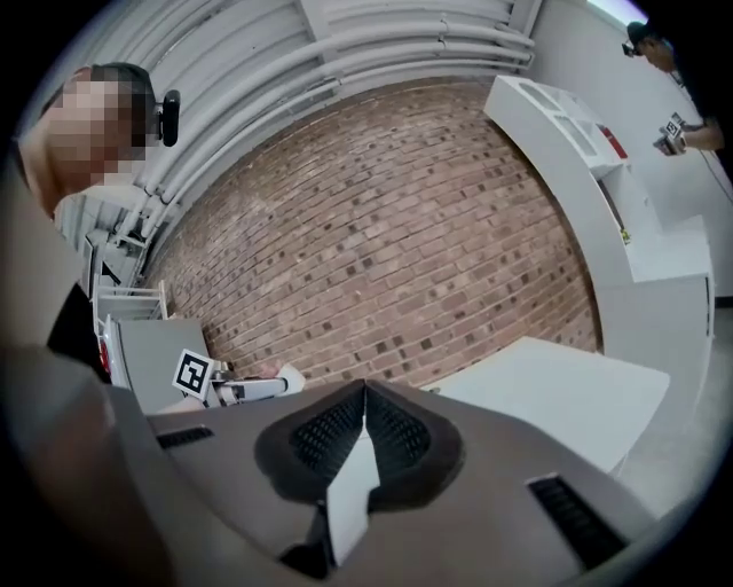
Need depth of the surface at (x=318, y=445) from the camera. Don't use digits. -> six centimetres
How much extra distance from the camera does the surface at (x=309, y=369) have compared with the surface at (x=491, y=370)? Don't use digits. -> twenty-two centimetres
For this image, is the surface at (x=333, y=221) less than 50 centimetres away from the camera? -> no
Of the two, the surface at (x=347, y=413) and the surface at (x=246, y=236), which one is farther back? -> the surface at (x=246, y=236)
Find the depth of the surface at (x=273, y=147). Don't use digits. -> eighty-six centimetres
